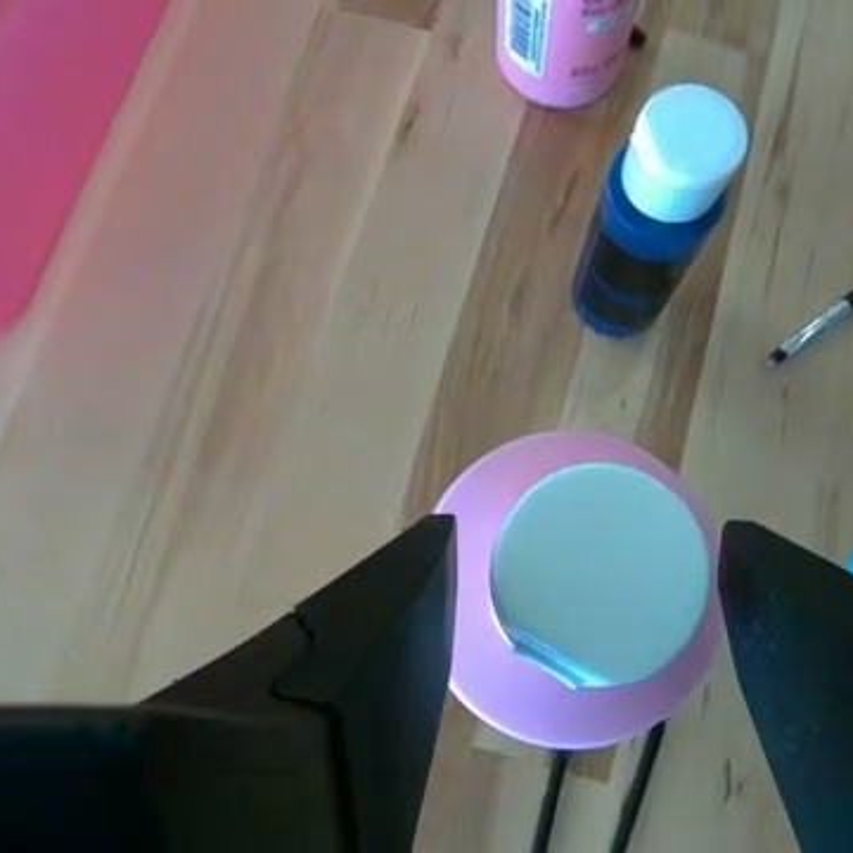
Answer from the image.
Which one is more in the foreground, the pink bottle seen at <562, 36> or the tiny blue bottle seen at <678, 162>? Tell me briefly.

the tiny blue bottle

Looking at the tiny blue bottle seen at <678, 162>, how wide is it (centimetres)? Tell me briefly.

Something like 3.1 centimeters.

